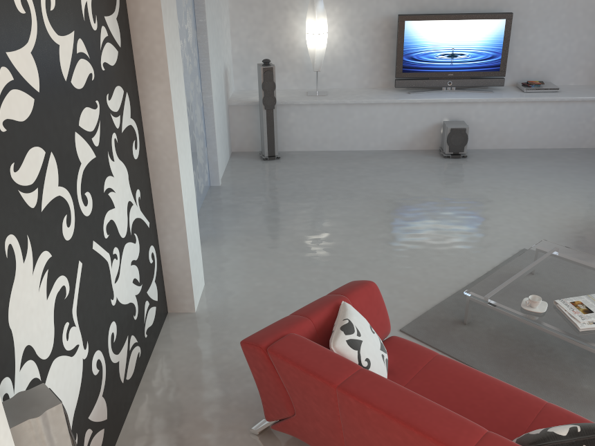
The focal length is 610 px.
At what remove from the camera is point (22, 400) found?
1.96 m

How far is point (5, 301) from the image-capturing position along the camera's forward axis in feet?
7.06

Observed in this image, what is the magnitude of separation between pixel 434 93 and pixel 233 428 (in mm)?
5478

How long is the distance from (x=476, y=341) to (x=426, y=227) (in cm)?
178

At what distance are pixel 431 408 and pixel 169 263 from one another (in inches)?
93.6

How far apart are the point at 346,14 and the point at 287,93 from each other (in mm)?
1192

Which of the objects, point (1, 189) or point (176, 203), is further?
point (176, 203)

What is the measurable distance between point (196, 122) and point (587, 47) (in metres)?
5.08

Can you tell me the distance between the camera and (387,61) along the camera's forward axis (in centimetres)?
786

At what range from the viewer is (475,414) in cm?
288

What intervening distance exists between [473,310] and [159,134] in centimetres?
248

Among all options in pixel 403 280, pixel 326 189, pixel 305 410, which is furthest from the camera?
pixel 326 189

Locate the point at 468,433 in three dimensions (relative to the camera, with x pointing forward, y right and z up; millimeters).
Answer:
(2302, 648, -795)

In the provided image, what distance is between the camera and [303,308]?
3.20 m

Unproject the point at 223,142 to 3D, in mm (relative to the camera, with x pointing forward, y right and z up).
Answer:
(7084, -856, 922)

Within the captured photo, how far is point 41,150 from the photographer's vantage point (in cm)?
245

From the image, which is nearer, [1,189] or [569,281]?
[1,189]

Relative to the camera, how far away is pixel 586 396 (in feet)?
11.5

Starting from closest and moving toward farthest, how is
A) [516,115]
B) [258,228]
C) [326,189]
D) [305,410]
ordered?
[305,410] < [258,228] < [326,189] < [516,115]

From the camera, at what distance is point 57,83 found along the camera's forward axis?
8.54 ft

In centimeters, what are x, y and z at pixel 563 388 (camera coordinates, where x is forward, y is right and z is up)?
(359, 157, -97)

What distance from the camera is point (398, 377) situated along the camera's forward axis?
10.3ft

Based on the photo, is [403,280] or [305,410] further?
[403,280]
